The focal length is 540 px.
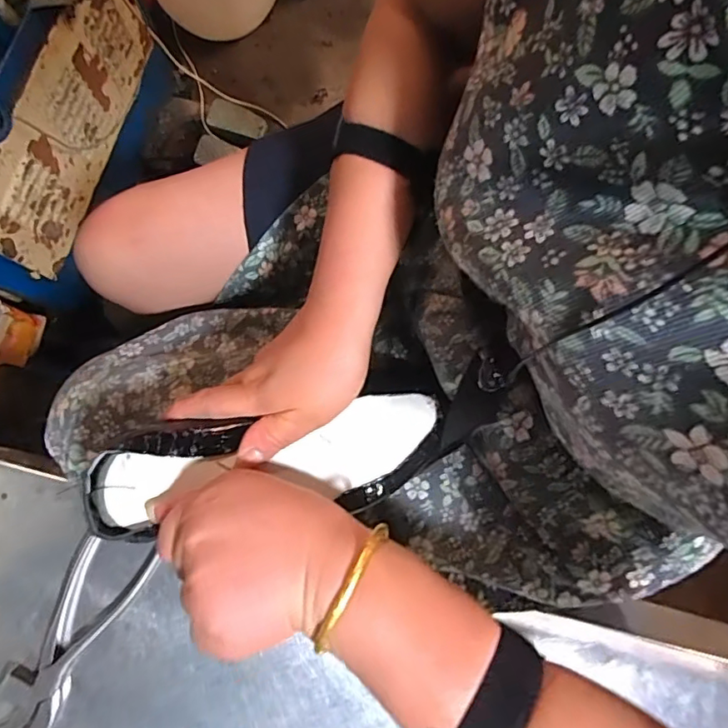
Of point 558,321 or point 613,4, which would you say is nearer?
point 613,4

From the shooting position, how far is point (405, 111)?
323mm

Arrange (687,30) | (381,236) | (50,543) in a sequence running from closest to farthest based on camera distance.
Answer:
(687,30) < (381,236) < (50,543)

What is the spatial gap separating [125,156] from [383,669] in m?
1.23

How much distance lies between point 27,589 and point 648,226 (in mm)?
514

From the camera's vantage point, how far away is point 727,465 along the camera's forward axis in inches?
7.62

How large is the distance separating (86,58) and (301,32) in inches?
29.22

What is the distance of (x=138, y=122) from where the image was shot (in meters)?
1.17

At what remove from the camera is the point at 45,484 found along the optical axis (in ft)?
1.50

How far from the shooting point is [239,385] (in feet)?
1.20

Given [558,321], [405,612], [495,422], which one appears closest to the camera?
[558,321]

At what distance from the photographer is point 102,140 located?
0.94 m

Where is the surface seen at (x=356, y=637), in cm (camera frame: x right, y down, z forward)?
(-0.7, 12.7, 29.1)

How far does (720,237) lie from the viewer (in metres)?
0.17

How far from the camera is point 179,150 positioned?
123.5 cm

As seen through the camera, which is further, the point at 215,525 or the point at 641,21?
the point at 215,525

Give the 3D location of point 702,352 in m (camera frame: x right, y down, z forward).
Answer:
(0.103, -0.006, 0.180)

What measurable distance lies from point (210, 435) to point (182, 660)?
218mm

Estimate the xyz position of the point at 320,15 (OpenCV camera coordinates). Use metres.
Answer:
(-0.126, -0.995, 1.363)

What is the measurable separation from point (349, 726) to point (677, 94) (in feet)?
1.62

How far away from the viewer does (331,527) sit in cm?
31.2

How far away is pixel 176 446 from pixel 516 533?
0.25 metres

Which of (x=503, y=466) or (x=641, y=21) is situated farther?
(x=503, y=466)
